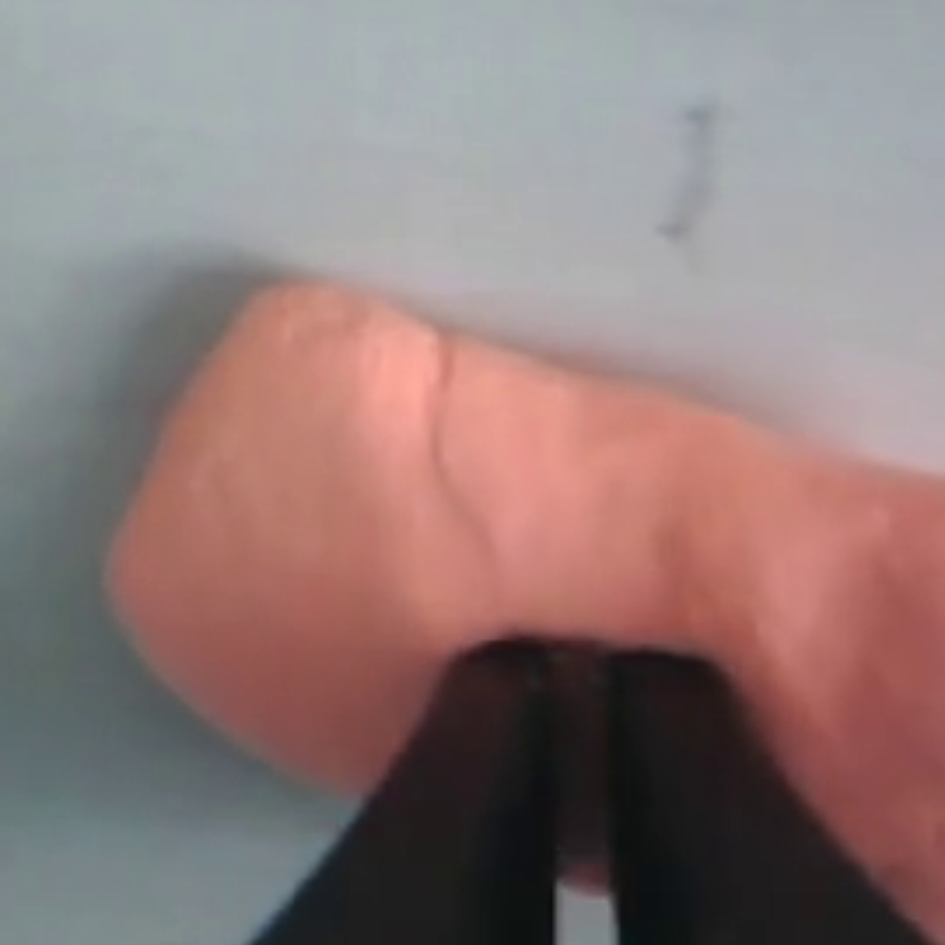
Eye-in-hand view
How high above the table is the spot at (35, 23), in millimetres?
0
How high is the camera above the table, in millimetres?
115
